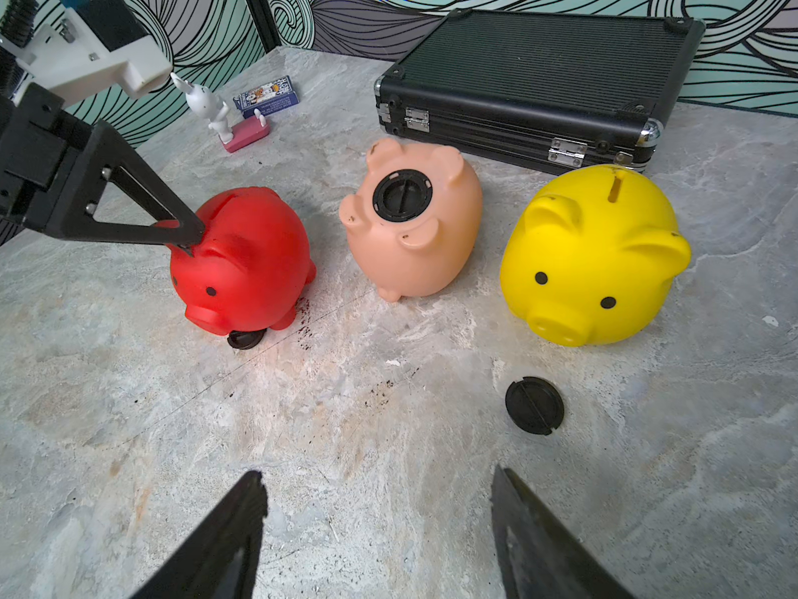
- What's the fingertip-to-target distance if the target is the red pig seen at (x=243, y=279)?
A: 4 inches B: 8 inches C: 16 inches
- B
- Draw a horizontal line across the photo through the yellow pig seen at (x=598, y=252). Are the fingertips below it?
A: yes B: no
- A
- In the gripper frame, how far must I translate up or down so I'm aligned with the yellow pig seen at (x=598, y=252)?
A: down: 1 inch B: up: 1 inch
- B
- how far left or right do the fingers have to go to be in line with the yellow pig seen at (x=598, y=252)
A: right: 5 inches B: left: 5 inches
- A
